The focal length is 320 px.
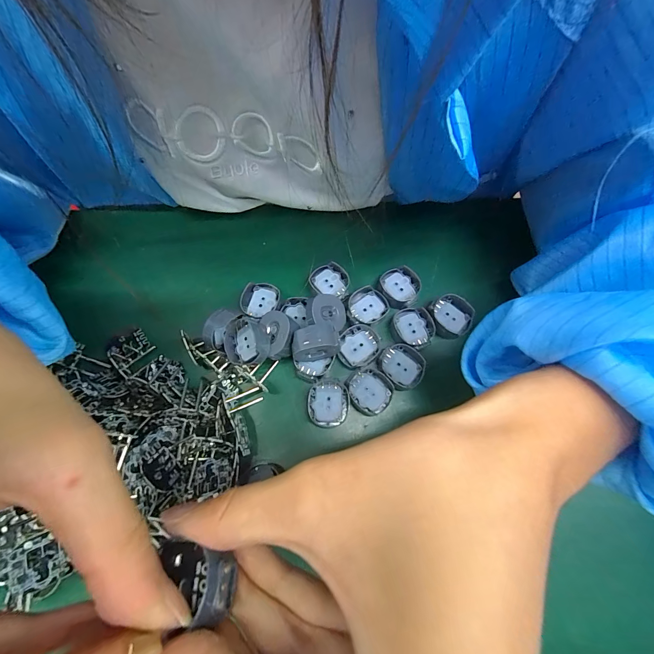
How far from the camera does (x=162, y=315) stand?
21.7cm

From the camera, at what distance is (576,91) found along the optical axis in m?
0.133

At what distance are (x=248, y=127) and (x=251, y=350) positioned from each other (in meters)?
0.128

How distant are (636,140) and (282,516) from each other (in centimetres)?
18.9

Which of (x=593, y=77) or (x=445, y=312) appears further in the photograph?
(x=445, y=312)

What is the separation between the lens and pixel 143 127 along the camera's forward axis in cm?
17.9

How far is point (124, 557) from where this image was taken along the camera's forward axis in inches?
3.32

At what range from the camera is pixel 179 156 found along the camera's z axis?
18.9 centimetres

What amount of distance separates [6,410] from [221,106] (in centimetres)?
17.0

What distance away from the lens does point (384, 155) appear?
173mm

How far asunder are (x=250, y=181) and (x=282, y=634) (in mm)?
223

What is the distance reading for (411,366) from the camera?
20.4 centimetres

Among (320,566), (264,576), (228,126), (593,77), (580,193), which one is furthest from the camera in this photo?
(228,126)

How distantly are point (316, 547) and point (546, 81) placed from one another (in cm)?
19.2

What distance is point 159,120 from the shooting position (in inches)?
6.71

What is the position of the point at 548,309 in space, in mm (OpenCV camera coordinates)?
(79, -6, 116)

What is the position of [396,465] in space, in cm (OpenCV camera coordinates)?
(1.8, 3.7, 8.5)

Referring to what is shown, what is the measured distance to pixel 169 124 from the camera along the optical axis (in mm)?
172

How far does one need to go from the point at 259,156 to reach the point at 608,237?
0.620 ft

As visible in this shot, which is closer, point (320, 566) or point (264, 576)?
point (320, 566)

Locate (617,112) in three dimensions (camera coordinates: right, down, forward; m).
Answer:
(0.116, -0.086, 0.129)

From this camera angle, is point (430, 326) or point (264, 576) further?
point (430, 326)

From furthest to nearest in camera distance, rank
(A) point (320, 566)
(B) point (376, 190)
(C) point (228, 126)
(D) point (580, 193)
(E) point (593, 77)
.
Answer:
1. (B) point (376, 190)
2. (C) point (228, 126)
3. (D) point (580, 193)
4. (E) point (593, 77)
5. (A) point (320, 566)
